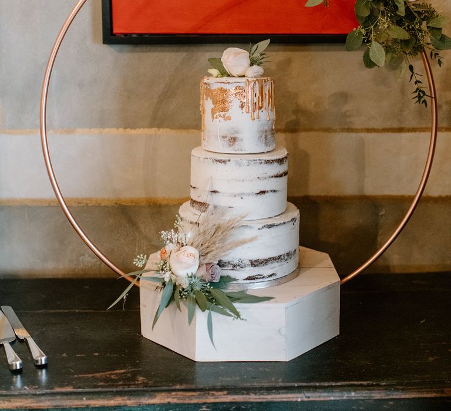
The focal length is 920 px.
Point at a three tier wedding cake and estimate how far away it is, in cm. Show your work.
Location: (244, 179)
Edge pixels: (225, 77), (263, 285)
Apparent size = √((263 - 225)² + (285 - 77)²) = 211 px
Real size ≈ 44.1 cm
Depth = focal length × real size / apparent size = 920 × 44.1 / 211 = 192.3 cm
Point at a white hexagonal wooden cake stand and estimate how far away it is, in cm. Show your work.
Location: (261, 321)
Edge pixels: (143, 335), (339, 303)
Apparent size = √((339 - 143)² + (335 - 303)²) = 199 px
Real size ≈ 41.0 cm
Depth = focal length × real size / apparent size = 920 × 41.0 / 199 = 189.5 cm
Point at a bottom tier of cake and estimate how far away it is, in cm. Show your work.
Location: (261, 249)
Edge pixels: (186, 231), (298, 252)
Apparent size = √((298 - 186)² + (252 - 231)²) = 114 px
Real size ≈ 23.9 cm
Depth = focal length × real size / apparent size = 920 × 23.9 / 114 = 192.9 cm
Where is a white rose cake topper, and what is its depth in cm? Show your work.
Location: (240, 61)
Edge pixels: (208, 70), (265, 54)
Apparent size = √((265 - 208)² + (70 - 54)²) = 59 px
Real size ≈ 12.4 cm
Depth = focal length × real size / apparent size = 920 × 12.4 / 59 = 193.4 cm
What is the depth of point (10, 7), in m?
2.254
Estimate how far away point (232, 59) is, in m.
1.902
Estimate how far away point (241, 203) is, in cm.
191.8
